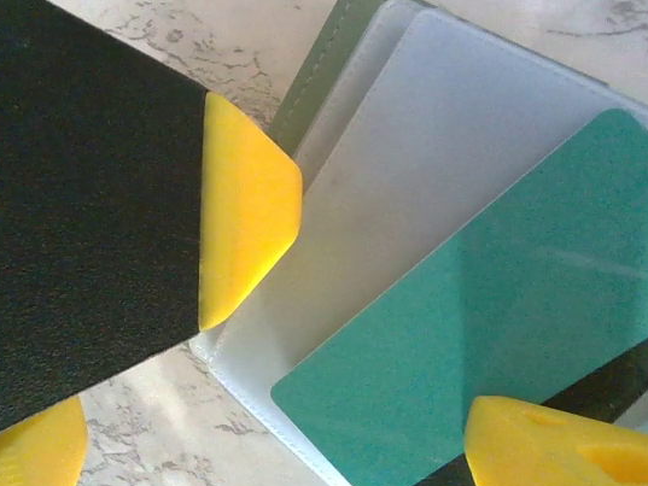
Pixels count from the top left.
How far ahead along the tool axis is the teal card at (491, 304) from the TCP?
0.006 metres
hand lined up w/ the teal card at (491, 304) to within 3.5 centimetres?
no
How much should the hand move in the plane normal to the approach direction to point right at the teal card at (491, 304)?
0.040 metres to the right; 0.023 metres up
